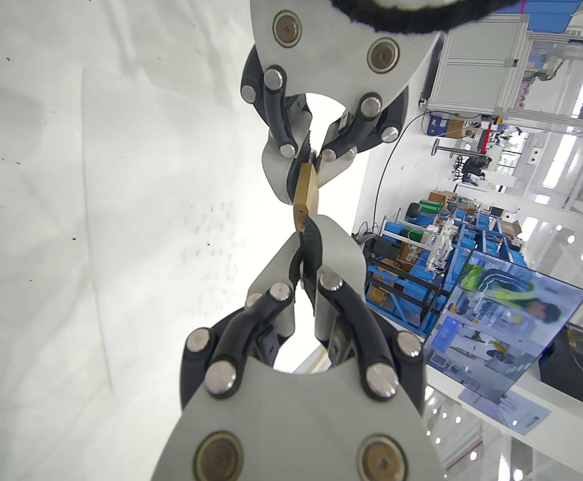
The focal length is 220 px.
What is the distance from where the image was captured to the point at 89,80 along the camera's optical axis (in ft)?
0.400

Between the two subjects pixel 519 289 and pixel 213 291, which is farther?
pixel 519 289

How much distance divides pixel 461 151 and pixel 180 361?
5.124m

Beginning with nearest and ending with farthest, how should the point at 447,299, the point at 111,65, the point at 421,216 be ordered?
the point at 111,65 → the point at 447,299 → the point at 421,216

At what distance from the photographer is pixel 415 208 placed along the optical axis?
151.66 inches

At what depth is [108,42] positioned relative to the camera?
12.1 centimetres

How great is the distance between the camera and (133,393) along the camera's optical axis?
8.50 inches

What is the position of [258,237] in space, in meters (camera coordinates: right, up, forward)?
(-0.042, -0.008, 0.275)

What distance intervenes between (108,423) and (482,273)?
8.110ft

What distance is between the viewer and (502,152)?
5204 mm

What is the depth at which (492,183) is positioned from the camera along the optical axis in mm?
5668

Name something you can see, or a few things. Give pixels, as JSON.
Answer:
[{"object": "small brass padlock", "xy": [306, 201]}]

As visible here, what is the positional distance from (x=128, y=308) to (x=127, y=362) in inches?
2.57

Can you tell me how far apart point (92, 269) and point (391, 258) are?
95.15 inches

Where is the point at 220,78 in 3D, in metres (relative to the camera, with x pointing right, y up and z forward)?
(-0.061, 0.129, 0.178)

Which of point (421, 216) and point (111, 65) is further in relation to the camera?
point (421, 216)

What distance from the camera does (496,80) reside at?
2020mm

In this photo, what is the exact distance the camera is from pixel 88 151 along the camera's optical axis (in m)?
0.134
